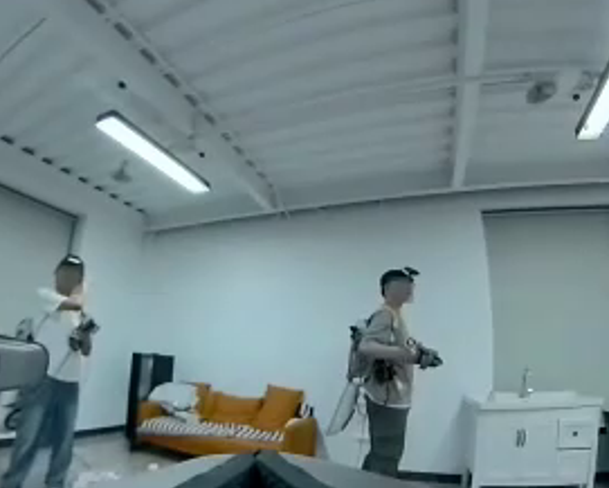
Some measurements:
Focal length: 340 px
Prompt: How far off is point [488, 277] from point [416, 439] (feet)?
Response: 5.1

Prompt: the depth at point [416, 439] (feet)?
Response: 8.6

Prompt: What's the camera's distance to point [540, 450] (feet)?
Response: 6.5

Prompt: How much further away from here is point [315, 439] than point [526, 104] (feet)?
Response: 2.0

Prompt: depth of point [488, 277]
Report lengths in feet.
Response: 9.6

